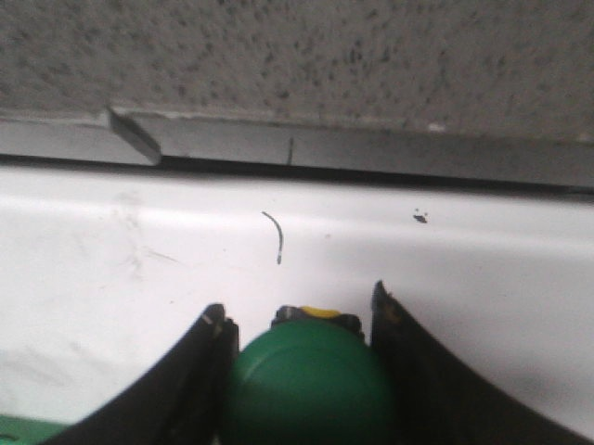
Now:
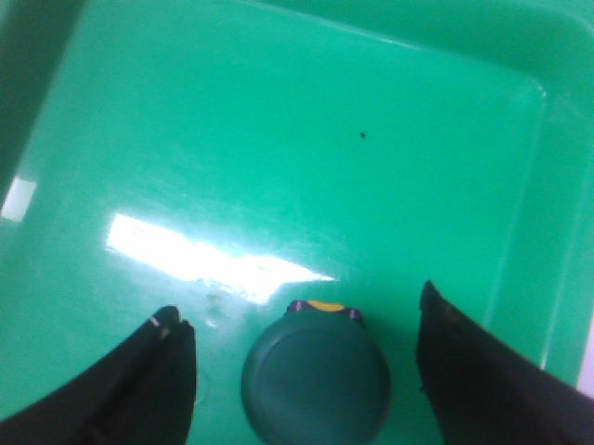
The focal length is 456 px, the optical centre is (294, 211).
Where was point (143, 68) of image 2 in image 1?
out of view
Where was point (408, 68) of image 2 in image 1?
out of view
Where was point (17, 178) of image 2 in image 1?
out of view
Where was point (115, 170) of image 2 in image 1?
out of view
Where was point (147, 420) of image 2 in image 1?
on the gripper
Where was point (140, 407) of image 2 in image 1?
on the gripper
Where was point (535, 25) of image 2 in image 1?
out of view
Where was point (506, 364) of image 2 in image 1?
on the gripper
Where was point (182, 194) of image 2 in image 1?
out of view
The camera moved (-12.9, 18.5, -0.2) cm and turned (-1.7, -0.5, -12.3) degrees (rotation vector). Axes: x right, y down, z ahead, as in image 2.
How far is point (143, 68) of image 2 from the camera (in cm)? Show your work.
Same point in image 1: out of view, so can't triangulate
Depth by eye ≈ 21.8 cm
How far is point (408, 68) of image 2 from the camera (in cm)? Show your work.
Same point in image 1: out of view, so can't triangulate
Depth by eye ≈ 21.2 cm
